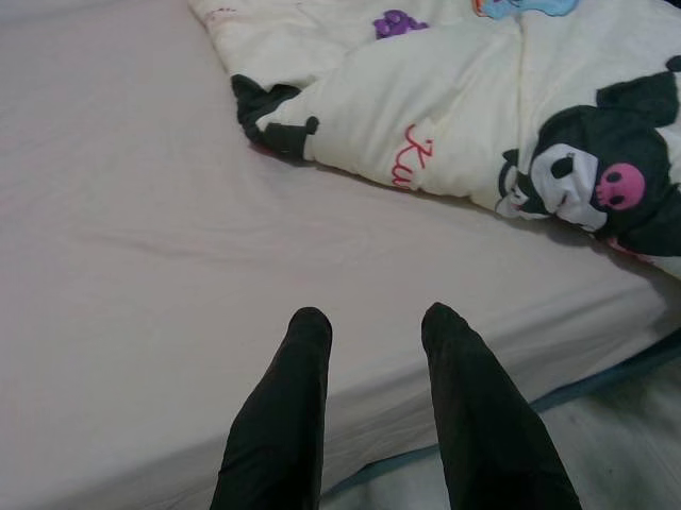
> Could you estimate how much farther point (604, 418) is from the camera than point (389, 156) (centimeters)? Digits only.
32.7
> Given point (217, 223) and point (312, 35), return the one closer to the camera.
point (217, 223)
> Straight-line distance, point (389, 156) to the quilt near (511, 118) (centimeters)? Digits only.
11.9
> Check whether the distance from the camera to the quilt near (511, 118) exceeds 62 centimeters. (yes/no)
no
